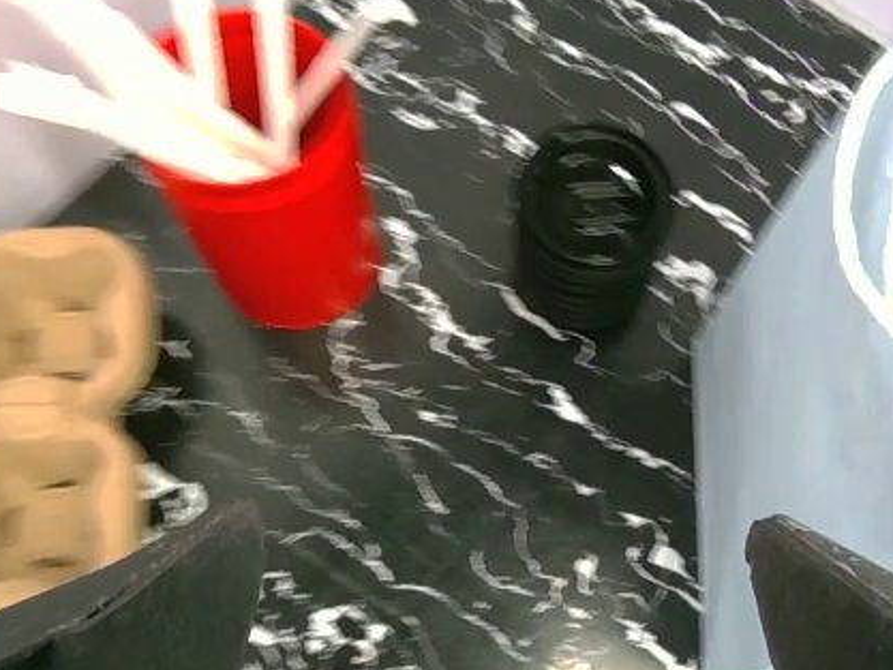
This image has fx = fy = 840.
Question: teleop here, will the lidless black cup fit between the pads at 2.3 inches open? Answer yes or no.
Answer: no

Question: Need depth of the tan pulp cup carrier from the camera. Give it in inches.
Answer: about 17.9 inches

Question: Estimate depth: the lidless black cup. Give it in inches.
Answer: about 18.9 inches

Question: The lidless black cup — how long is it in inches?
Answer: about 4.8 inches

